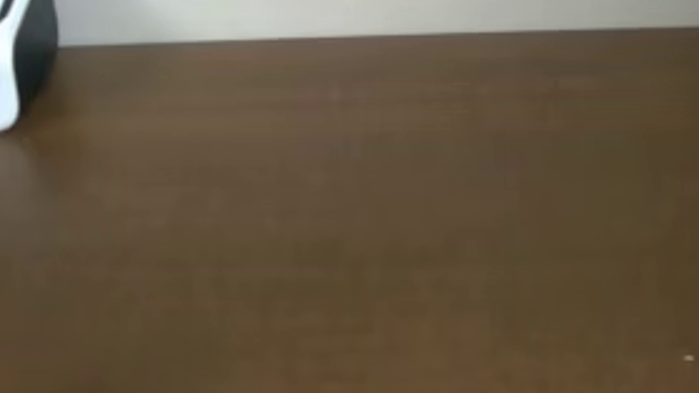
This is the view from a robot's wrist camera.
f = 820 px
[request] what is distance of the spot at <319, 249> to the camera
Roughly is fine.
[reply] 40 cm from the camera.
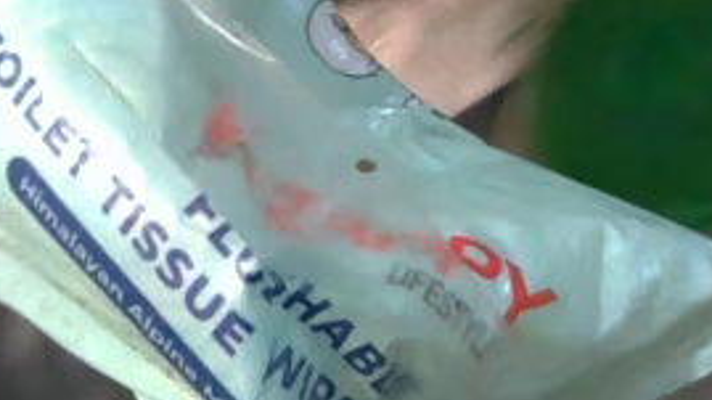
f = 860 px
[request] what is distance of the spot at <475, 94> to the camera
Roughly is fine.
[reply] 26 cm from the camera.
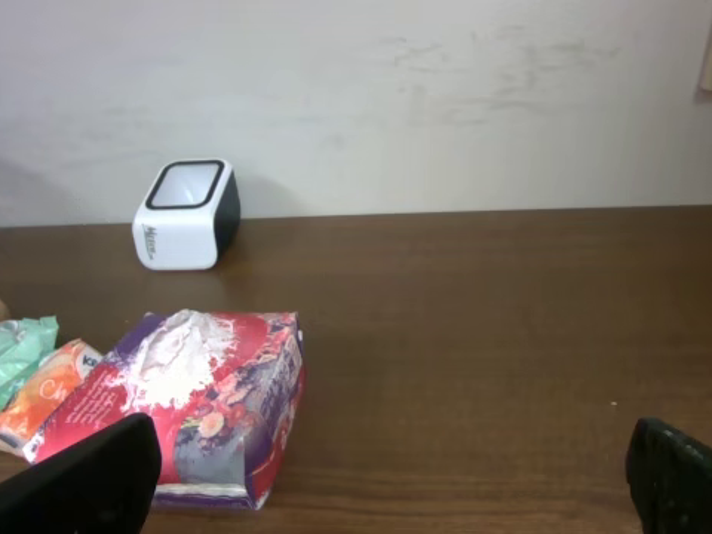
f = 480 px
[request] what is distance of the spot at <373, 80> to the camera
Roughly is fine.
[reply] 55 cm from the camera.
